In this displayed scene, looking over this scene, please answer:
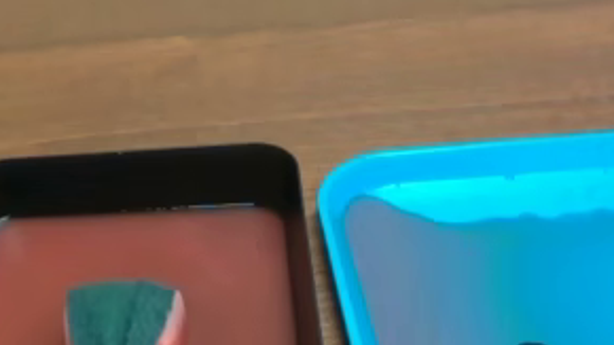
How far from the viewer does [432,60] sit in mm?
548

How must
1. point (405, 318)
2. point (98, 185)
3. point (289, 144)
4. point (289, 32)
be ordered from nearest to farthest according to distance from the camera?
point (405, 318), point (98, 185), point (289, 144), point (289, 32)

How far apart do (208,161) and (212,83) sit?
0.17 metres

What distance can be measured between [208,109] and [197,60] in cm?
8.7

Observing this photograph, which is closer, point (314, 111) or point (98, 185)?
point (98, 185)

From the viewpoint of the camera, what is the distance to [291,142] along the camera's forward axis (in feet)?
1.50

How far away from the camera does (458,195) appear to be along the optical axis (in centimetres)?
40.2

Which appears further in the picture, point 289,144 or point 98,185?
point 289,144

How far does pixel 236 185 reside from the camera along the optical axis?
38.2 cm

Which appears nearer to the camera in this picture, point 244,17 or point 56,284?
point 56,284

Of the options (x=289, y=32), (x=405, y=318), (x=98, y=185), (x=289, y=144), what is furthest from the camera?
(x=289, y=32)

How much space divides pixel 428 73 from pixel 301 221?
8.92 inches

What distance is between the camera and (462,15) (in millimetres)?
621

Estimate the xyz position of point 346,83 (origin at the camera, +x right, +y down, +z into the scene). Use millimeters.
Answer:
(27, -67, 524)

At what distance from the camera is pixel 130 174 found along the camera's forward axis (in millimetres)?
372

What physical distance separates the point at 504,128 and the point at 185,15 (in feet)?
0.97

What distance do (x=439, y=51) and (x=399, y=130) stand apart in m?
0.12

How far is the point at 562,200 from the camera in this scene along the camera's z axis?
1.305 feet

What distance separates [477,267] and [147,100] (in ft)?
0.90

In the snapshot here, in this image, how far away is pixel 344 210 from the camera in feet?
1.28

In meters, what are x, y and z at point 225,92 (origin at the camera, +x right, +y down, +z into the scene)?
(-0.063, -0.061, 0.518)

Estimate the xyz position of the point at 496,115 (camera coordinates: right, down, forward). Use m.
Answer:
(0.120, -0.038, 0.479)

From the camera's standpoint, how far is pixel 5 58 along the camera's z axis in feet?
1.93
